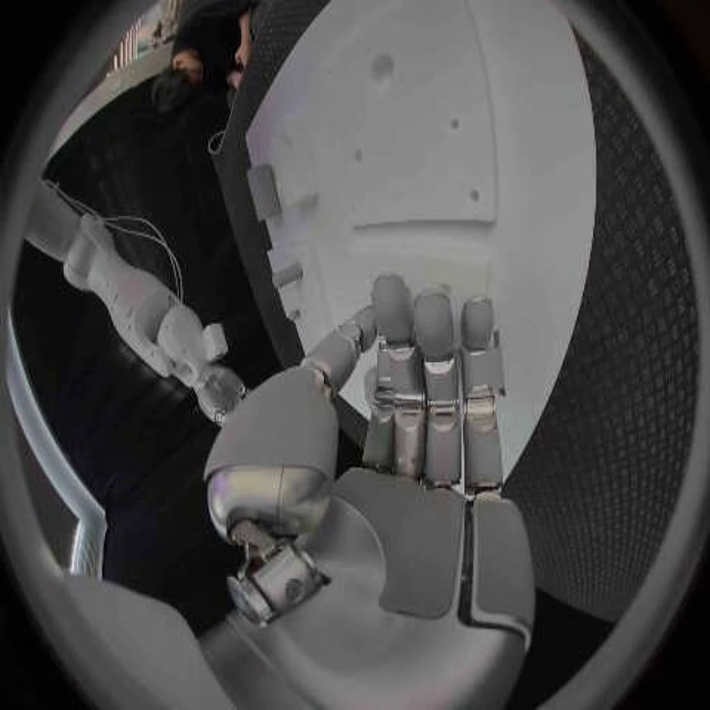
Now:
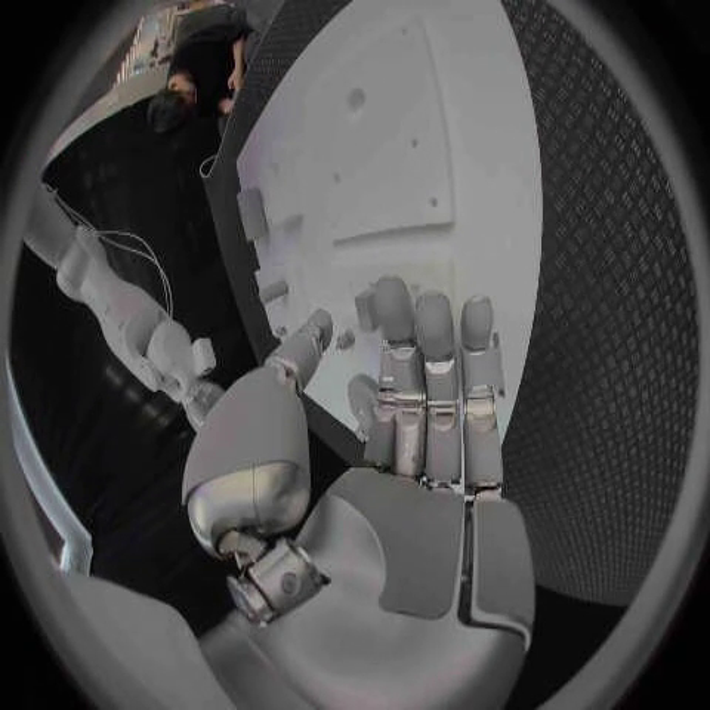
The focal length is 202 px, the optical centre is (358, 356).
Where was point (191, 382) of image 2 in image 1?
[203, 367]
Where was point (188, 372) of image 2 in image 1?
[200, 357]
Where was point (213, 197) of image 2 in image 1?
[223, 175]
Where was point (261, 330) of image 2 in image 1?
[274, 313]
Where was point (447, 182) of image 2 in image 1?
[491, 174]
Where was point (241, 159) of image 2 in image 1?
[251, 133]
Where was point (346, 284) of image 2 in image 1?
[368, 274]
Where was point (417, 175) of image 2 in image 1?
[456, 161]
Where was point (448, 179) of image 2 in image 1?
[493, 171]
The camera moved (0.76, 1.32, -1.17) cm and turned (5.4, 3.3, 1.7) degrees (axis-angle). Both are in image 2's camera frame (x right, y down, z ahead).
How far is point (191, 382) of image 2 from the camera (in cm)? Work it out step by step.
Same point in image 1: (203, 367)
Lens distortion: too large to triangulate
Depth by eye ≈ 26.7 cm
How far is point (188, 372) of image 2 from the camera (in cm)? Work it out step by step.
Same point in image 1: (200, 357)
Lens distortion: too large to triangulate
Depth by eye ≈ 26.2 cm
